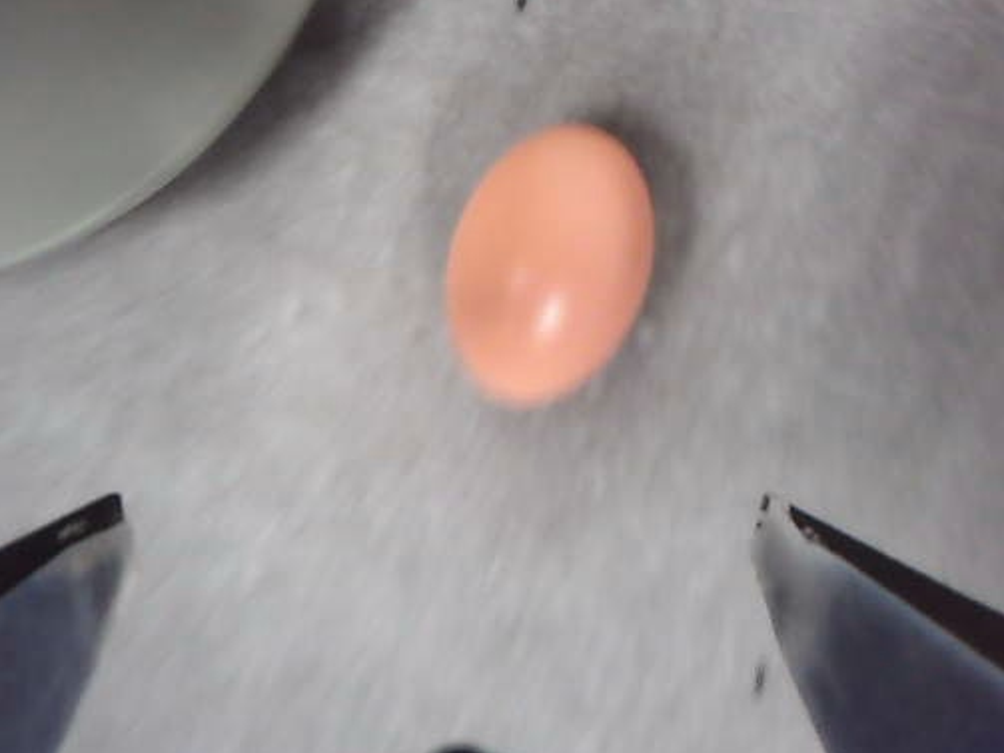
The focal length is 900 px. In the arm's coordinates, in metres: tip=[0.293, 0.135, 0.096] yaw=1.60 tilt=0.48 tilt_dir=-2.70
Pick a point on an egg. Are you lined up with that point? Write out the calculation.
Egg: at (547, 272)
Going straight down, the gripper lands at: (514, 473)
Gap right in the image ~ 0.011 m
Gap up in the image ~ 0.045 m
Image right, in the arm's axes = (cos(yaw), sin(yaw)) = (cos(1.60), sin(1.60)) = (-0.029, 1.000)
Image up, in the arm's axes = (-sin(yaw), cos(yaw)) = (-1.000, -0.029)
Move = gap right * image right + gap up * image up = 0.011 * (-0.029, 1.000) + 0.045 * (-1.000, -0.029) = (-0.045, 0.010) m
New position = tip + move = (0.293, 0.135) + (-0.045, 0.010) = (0.248, 0.145) m
Length of the move = sqrt((-0.045)**2 + 0.010**2) = 0.046 m
Lined up (within 0.02 m)? 0.046 >= 0.02, so no
